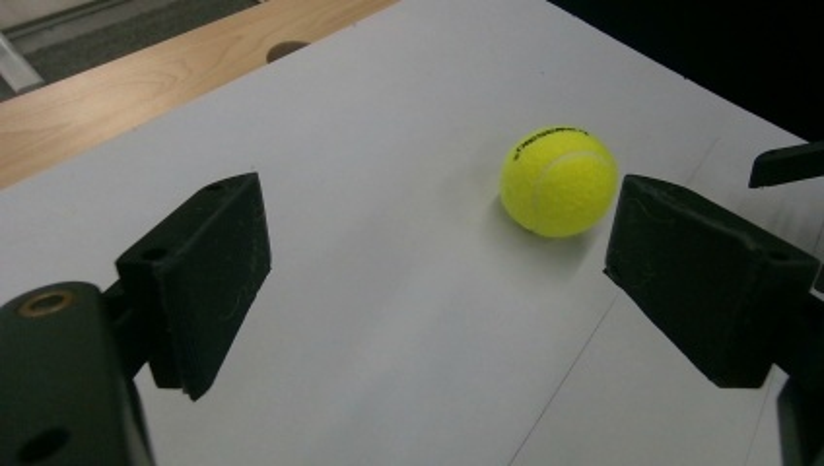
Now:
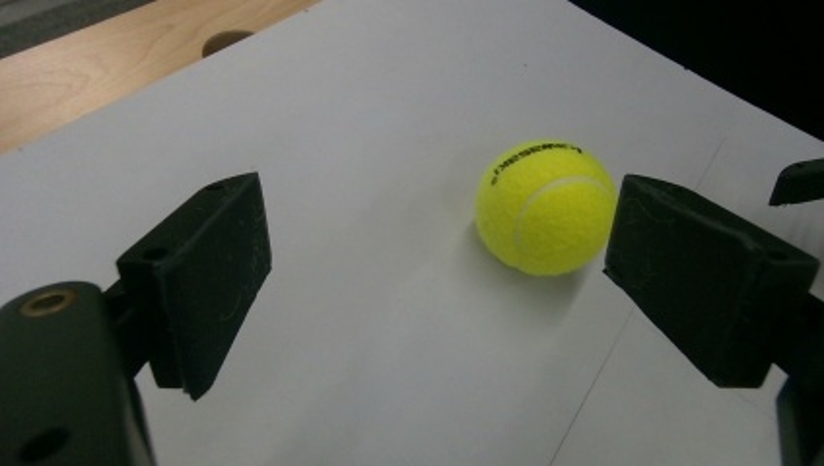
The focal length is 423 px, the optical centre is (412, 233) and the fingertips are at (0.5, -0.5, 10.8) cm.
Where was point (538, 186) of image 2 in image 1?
[552, 158]
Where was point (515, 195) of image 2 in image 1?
[534, 166]
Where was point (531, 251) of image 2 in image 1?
[546, 212]
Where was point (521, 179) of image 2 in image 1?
[539, 154]
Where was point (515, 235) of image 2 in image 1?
[533, 199]
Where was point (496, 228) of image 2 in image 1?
[517, 194]
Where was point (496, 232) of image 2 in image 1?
[517, 197]
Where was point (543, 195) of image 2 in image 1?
[556, 165]
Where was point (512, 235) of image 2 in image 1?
[530, 199]
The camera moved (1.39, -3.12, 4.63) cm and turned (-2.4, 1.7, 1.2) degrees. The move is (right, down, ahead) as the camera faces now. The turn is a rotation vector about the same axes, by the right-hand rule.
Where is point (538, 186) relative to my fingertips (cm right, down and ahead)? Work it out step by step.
Match in image 1: (552, 158)
Lens distortion: small
Corrected for the turn = (552, 158) rotated by (2.4, -1.7, -1.2) degrees = (538, 138)
Parallax in y = 138 − 186 = -48 px
Pixels from centre = 138 − 233 = -95 px
Depth = (focal length × move down − pixels from centre × move ahead) ÷ parallax = (423 × (-3.12) − (-95) × 4.63) ÷ (-48) = (-1319.76 − (-439.85)) ÷ (-48) = -879.91 ÷ (-48) = 18.3 cm
Right of the camera = (x − centre x) × depth ÷ focal length = (538 − 412) × 18.3 ÷ 423 = 5.5 cm
Down from the camera = (y − centre y) × depth ÷ focal length = (186 − 233) × 18.3 ÷ 423 = -2.0 cm
Offset = (right, down, depth) − fingertips = (5.5, -2.0, 18.3) − (0.5, -0.5, 10.8) = (5.0, -1.5, 7.5) cm
Between the fingers? no
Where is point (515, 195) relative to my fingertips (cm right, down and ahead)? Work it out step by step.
Match in image 1: (534, 166)
Lens distortion: small
Corrected for the turn = (534, 166) rotated by (2.4, -1.7, -1.2) degrees = (520, 146)
Parallax in y = 146 − 195 = -49 px
Pixels from centre = 146 − 233 = -87 px
Depth = (focal length × move down − pixels from centre × move ahead) ÷ parallax = (423 × (-3.12) − (-87) × 4.63) ÷ (-49) = (-1319.76 − (-402.81)) ÷ (-49) = -916.95 ÷ (-49) = 18.7 cm
Right of the camera = (x − centre x) × depth ÷ focal length = (515 − 412) × 18.7 ÷ 423 = 4.6 cm
Down from the camera = (y − centre y) × depth ÷ focal length = (195 − 233) × 18.7 ÷ 423 = -1.7 cm
Offset = (right, down, depth) − fingertips = (4.6, -1.7, 18.7) − (0.5, -0.5, 10.8) = (4.1, -1.2, 7.9) cm
Between the fingers? no
